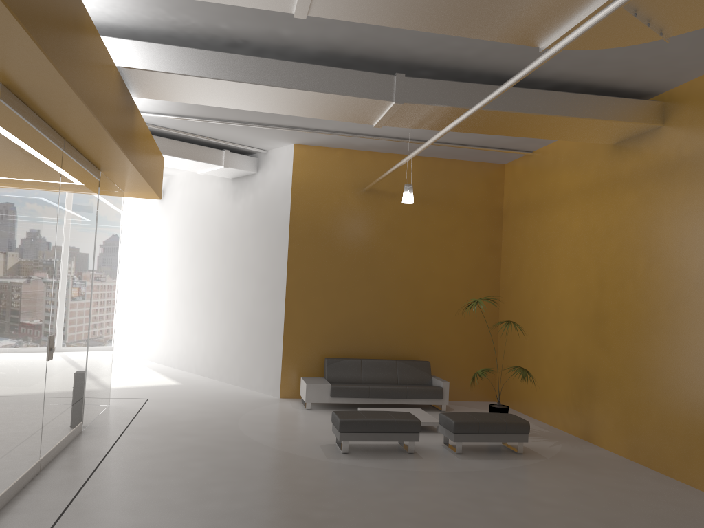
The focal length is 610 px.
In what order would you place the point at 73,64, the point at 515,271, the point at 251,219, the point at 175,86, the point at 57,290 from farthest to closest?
the point at 251,219 > the point at 515,271 > the point at 175,86 > the point at 57,290 > the point at 73,64

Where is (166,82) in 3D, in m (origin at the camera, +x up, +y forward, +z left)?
(1.94, 6.51, 1.98)

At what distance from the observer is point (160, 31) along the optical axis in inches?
249

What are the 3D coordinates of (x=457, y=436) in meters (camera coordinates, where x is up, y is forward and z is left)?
(-2.09, 7.41, -1.28)

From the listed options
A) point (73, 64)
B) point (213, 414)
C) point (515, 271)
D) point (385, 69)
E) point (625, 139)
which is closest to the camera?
point (73, 64)

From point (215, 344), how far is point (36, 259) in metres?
7.21

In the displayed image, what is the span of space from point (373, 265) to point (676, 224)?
5269mm

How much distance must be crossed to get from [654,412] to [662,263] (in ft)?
5.76

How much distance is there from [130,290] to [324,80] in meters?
11.4

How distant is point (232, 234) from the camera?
1228 cm

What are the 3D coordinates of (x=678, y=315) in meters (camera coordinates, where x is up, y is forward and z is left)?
(-0.58, 6.90, -3.70)

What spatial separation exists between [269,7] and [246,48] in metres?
1.94

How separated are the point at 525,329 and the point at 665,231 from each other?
3649 mm

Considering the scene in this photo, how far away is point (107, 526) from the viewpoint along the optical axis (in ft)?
15.4

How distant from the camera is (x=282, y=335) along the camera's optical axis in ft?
35.2

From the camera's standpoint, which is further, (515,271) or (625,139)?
(515,271)

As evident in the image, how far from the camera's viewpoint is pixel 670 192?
7148 millimetres

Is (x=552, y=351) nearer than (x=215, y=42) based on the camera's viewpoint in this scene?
No

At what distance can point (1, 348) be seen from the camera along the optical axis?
4.76 meters

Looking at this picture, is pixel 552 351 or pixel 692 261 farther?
pixel 552 351

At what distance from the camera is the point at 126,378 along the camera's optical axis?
39.4ft

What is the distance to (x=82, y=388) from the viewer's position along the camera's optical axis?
756 centimetres

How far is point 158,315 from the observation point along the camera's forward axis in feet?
48.1
